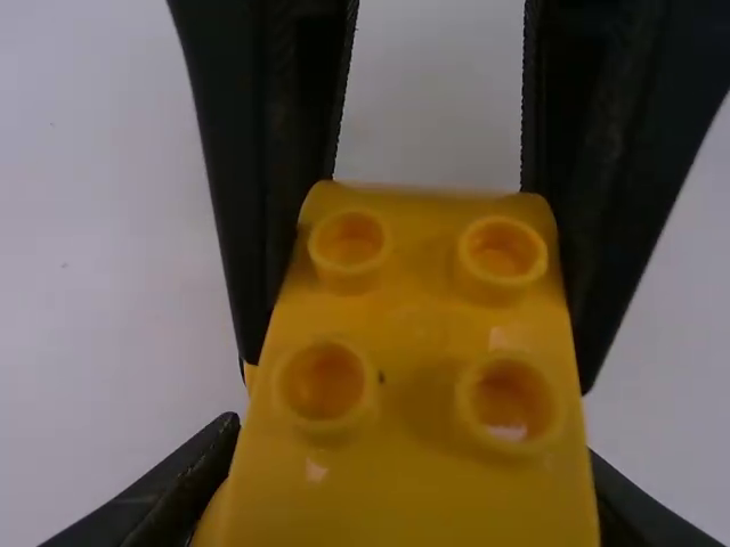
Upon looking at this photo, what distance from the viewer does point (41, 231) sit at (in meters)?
0.135

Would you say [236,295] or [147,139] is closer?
[236,295]

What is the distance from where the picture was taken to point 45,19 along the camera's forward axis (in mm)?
197

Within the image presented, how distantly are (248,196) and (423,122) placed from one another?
12.1 centimetres

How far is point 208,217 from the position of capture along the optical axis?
137mm

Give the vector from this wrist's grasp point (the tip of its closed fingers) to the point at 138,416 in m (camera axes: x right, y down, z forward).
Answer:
(-0.057, -0.001, 0.011)

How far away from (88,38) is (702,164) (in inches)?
9.61

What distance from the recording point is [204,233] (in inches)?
5.27

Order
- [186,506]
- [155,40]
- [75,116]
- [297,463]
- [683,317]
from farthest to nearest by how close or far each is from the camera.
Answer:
[155,40]
[75,116]
[683,317]
[186,506]
[297,463]

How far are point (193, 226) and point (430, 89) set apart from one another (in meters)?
0.099

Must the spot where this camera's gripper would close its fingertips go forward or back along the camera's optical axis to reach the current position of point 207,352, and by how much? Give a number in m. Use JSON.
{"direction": "forward", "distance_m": 0.019}

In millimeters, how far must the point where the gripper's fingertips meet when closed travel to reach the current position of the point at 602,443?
52

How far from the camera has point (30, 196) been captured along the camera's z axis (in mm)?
143

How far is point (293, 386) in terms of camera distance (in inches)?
1.84

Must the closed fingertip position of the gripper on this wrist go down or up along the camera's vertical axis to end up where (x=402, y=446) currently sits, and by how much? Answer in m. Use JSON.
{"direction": "up", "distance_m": 0.017}

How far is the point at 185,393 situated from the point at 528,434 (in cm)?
8.9

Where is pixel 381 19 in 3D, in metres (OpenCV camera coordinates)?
(0.003, -0.112, 0.192)

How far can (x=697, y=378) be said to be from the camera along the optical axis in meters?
0.108

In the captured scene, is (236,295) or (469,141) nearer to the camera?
(236,295)

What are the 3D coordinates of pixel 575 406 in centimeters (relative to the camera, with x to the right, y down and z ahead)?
(2.1, 1.4, 4.7)

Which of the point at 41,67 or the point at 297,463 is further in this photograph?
the point at 41,67

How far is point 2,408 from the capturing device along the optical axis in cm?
10.7

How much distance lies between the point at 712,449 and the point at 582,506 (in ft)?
0.266

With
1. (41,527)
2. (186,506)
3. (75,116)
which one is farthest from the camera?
(75,116)

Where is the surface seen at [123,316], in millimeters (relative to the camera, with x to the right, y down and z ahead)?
(-68, 10, 120)

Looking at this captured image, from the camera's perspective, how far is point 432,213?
58 millimetres

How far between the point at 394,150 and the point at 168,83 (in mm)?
95
